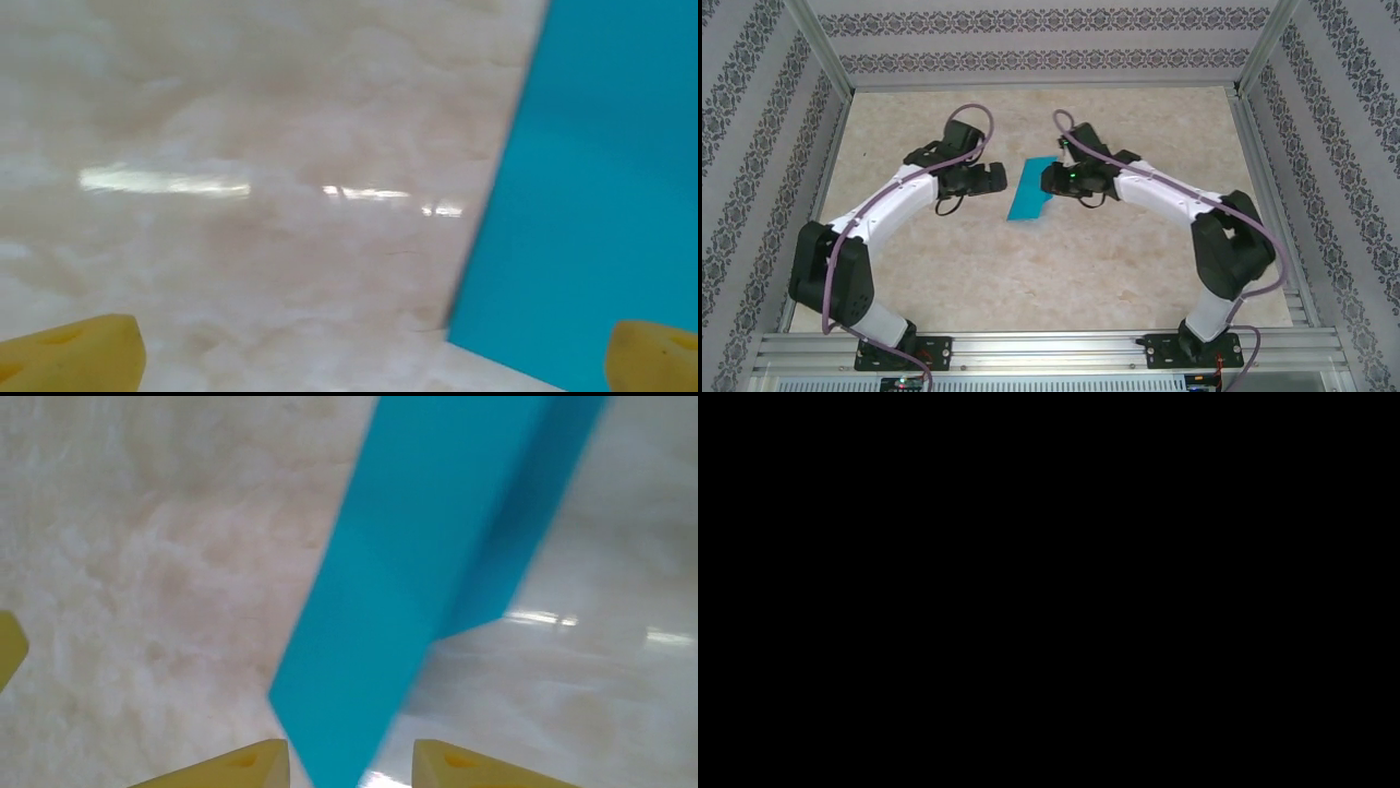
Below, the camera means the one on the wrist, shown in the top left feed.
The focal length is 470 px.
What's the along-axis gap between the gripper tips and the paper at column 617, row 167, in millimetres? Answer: 137 mm
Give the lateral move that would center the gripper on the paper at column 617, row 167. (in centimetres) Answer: 11.9 cm to the right
